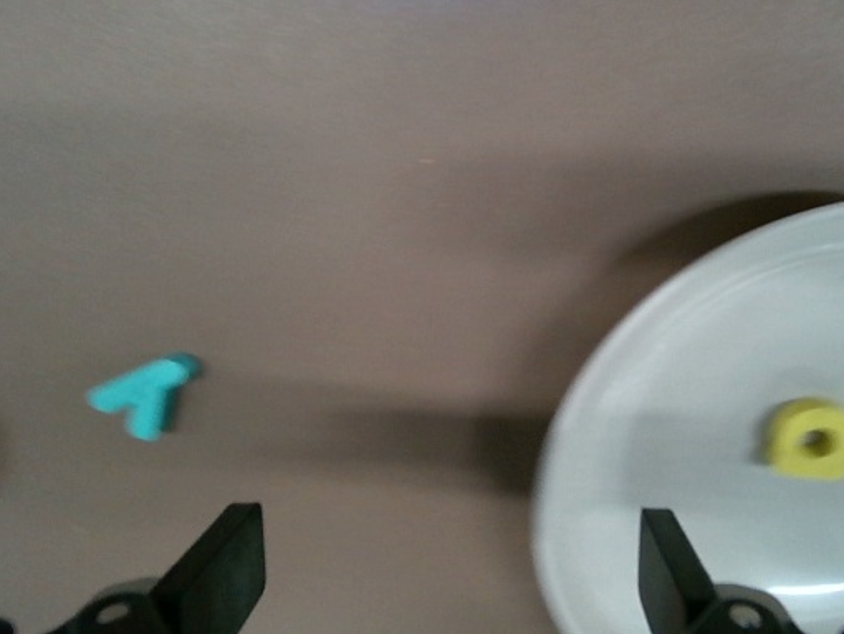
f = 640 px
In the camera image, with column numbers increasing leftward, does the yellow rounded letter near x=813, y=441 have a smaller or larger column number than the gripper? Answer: smaller
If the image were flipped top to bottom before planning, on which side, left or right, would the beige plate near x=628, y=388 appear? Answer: right
